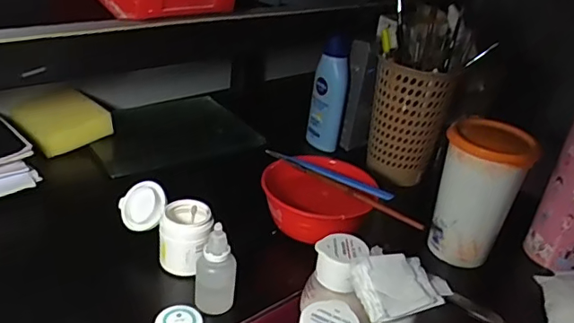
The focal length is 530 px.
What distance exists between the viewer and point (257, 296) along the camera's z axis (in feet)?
1.67

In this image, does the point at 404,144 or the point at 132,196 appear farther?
the point at 404,144

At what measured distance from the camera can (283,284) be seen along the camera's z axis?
1.647ft

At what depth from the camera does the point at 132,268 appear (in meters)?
0.50

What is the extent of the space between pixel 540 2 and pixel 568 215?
61.0cm

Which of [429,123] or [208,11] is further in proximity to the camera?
[429,123]

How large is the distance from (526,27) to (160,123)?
731mm

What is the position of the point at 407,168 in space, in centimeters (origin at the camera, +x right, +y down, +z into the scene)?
(14.0, 0.8, 62.2)

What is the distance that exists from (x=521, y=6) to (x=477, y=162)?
72.6 cm

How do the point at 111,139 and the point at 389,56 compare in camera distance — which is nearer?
the point at 389,56

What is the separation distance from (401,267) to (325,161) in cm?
18.2

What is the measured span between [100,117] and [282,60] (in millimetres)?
376

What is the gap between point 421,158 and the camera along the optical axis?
0.62 meters

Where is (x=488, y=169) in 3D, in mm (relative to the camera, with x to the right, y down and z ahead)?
(166, 6, 440)

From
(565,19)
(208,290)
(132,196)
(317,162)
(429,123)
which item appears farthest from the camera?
(565,19)

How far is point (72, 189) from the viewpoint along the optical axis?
1.849 ft

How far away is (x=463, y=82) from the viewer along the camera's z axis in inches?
23.39

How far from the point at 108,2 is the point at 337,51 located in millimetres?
272

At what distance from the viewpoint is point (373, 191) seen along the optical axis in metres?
0.50

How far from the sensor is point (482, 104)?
0.66 m

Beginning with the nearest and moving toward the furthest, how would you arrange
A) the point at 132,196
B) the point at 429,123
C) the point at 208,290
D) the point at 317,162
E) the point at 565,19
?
the point at 208,290
the point at 132,196
the point at 317,162
the point at 429,123
the point at 565,19

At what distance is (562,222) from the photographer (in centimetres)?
49.3

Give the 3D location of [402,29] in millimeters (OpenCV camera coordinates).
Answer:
(131, -150, 606)
